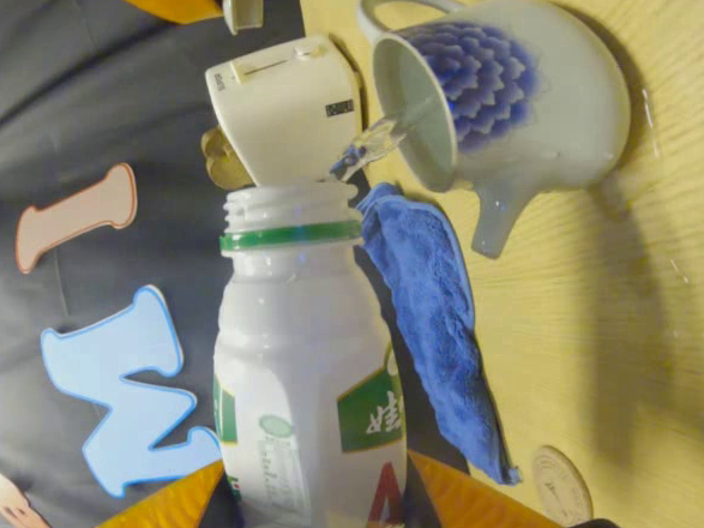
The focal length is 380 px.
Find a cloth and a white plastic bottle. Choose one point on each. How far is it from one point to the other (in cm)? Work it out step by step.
Cloth: at (435, 285), depth: about 35.2 cm
White plastic bottle: at (307, 384), depth: about 8.9 cm
Offset in the image plane: about 12.4 cm
Depth offset = 35.2 - 8.9 = 26.3 cm
Straight-line distance = sqrt(offset in the image plane^2 + depth offset^2) = sqrt(12.4^2 + 26.3^2) = 29.1 cm
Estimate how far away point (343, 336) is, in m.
0.093
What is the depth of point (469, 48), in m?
0.073
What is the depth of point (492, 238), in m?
0.109
